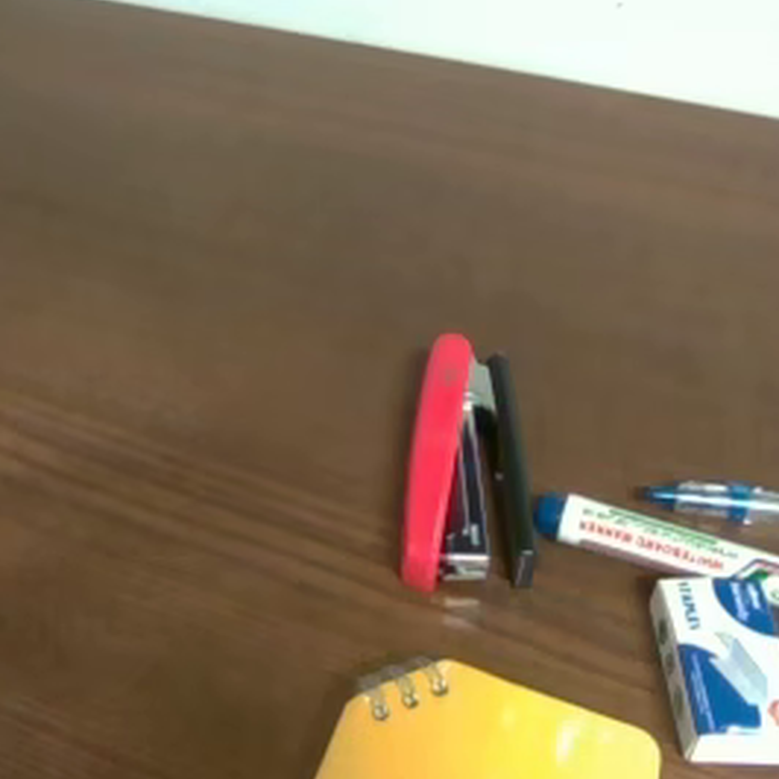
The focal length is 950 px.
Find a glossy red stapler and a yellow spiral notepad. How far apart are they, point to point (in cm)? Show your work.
Glossy red stapler: pixel (467, 434), depth: about 32.1 cm
Yellow spiral notepad: pixel (472, 771), depth: about 23.4 cm
Gap across the image: about 7.4 cm
Depth gap = 32.1 - 23.4 = 8.7 cm
Straight-line distance = sqrt(gap across the image^2 + depth gap^2) = sqrt(7.4^2 + 8.7^2) = 11.4 cm
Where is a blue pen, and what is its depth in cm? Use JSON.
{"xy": [733, 499], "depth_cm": 31.9}
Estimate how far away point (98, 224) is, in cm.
44.9
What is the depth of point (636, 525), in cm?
29.8
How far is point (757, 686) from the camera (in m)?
0.253
